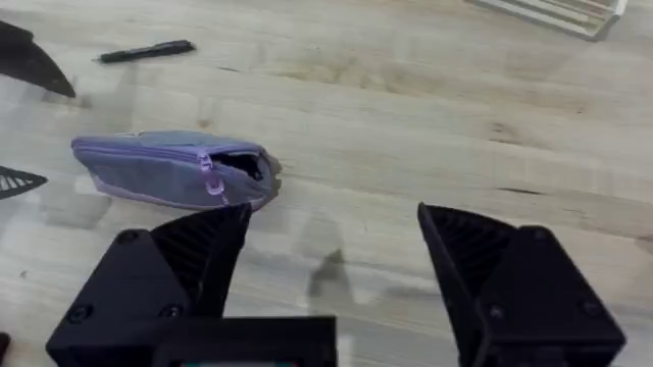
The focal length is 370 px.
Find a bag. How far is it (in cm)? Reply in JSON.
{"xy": [174, 168], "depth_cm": 38.4}
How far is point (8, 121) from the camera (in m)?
0.510
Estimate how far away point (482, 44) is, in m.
0.504
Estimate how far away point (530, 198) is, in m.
0.443
